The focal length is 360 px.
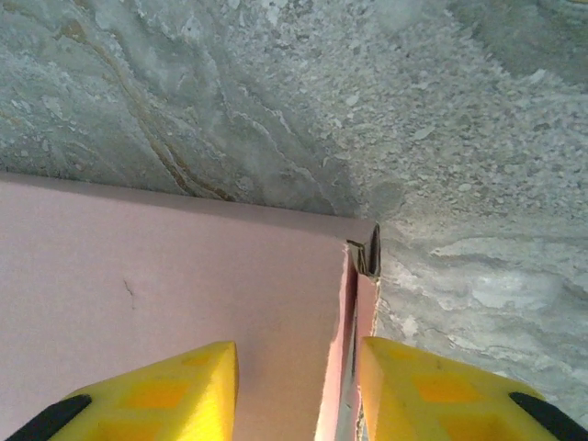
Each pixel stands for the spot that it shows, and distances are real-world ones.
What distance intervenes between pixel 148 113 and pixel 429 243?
0.110m

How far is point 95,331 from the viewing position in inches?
4.30

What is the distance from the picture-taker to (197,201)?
125 millimetres

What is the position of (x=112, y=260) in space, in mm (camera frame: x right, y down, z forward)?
(-56, 12, 110)

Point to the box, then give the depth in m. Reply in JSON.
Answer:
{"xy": [166, 277], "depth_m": 0.104}

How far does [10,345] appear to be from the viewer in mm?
119

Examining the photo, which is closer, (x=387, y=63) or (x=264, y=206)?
(x=387, y=63)

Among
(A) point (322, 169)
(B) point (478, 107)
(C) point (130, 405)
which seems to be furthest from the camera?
(A) point (322, 169)

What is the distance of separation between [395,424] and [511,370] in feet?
0.290

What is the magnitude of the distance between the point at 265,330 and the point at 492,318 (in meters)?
0.080

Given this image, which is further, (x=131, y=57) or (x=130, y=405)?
(x=131, y=57)

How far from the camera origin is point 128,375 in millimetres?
72

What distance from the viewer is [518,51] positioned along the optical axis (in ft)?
0.290

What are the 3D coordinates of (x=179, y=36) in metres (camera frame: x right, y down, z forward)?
(-0.038, -0.060, 0.116)

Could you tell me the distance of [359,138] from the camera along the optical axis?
111mm

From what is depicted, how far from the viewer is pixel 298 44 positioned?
4.14 inches

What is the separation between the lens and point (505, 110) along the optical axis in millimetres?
95

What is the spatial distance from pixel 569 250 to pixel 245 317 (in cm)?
9.5
